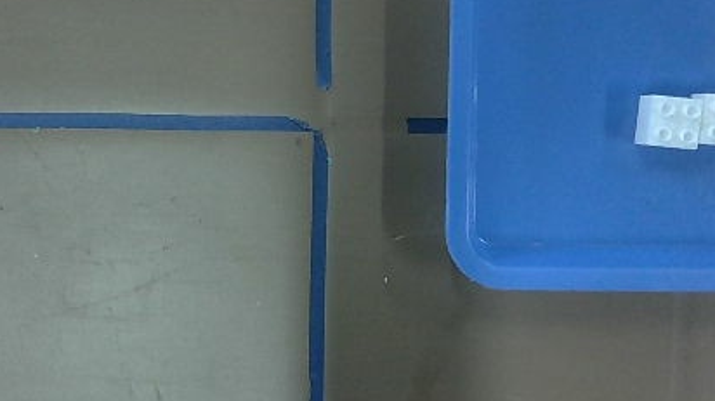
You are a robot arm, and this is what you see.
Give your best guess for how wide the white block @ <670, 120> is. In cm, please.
3.9
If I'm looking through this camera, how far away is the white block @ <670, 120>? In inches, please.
19.9
